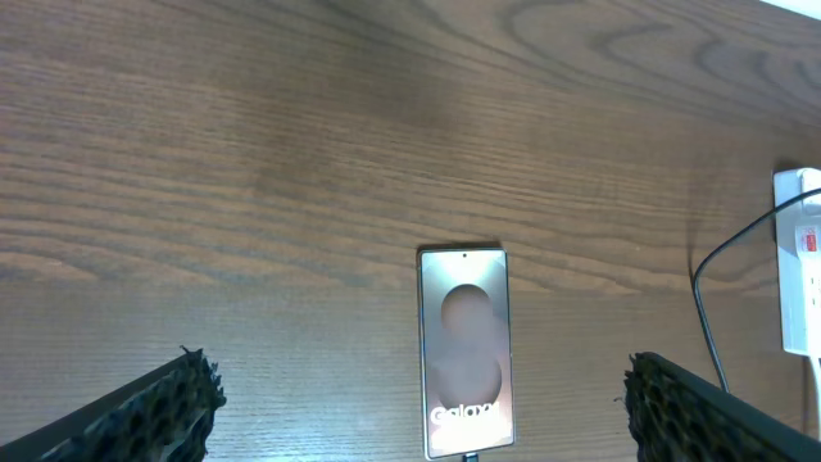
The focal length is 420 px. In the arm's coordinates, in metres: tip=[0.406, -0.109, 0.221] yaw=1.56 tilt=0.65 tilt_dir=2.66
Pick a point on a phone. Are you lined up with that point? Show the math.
Phone: pixel (463, 273)
Spot straight below the gripper: (311, 309)
Error right in the image ~ 0.117 m
Error up in the image ~ 0.028 m
Image right, in the arm's axes = (cos(yaw), sin(yaw)) = (cos(1.56), sin(1.56)) = (0.011, 1.000)
Image up, in the arm's axes = (-sin(yaw), cos(yaw)) = (-1.000, 0.011)
Move = error right * image right + error up * image up = 0.117 * (0.011, 1.000) + 0.028 * (-1.000, 0.011) = (-0.027, 0.117) m
Goal = tip + move = (0.406, -0.109) + (-0.027, 0.117) = (0.379, 0.008) m
Length of the move = sqrt((-0.027)**2 + 0.117**2) = 0.120 m
Lined up (within 0.02 m)? 0.120 >= 0.02, so no
